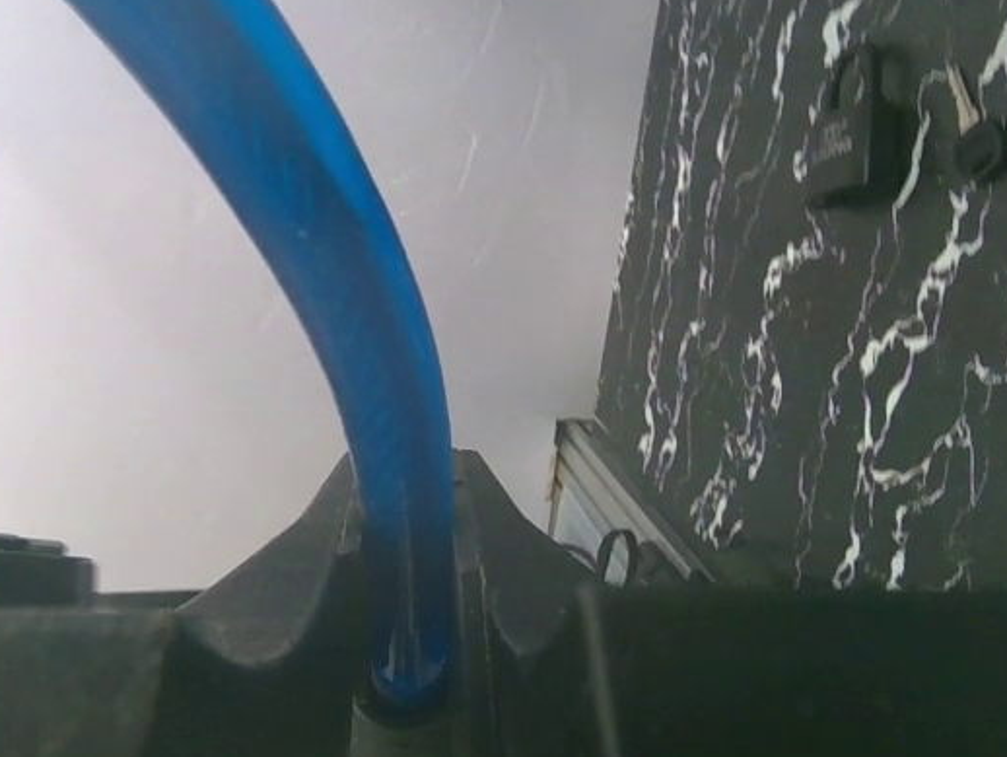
Question: Grasp planning: width of the black padlock @ (856, 143)?
[1] 0.186 m
[2] 0.045 m
[3] 0.092 m
Answer: 2

Question: Using depth, how far is the small key @ (982, 152) from the black padlock @ (856, 143)?
[1] 0.018 m
[2] 0.129 m
[3] 0.067 m
[4] 0.035 m
Answer: 3

Question: Find the depth of the black padlock @ (856, 143).
[1] 0.929 m
[2] 0.445 m
[3] 0.213 m
Answer: 2

Question: Please report the distance between the lens and the small key @ (982, 152).
[1] 0.388 m
[2] 0.768 m
Answer: 1

